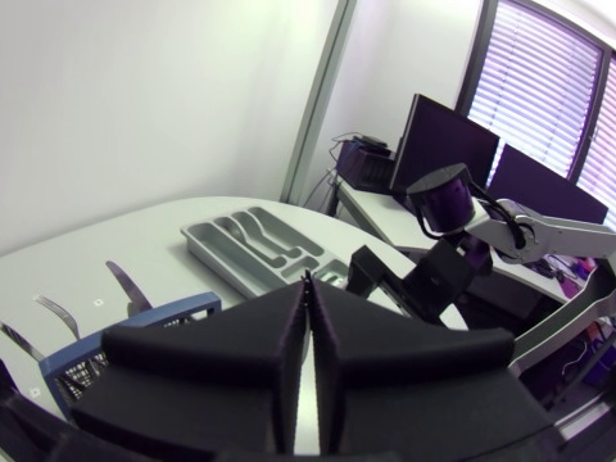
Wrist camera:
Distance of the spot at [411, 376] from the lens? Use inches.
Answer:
1.5 in
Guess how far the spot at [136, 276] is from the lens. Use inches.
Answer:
21.1 in
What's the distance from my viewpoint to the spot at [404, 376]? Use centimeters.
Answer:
3.9 cm
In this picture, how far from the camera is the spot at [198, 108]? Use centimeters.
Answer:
79.5 cm
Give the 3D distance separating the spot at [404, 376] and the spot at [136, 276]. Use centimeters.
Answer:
62.9 cm
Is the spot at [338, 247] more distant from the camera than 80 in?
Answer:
no
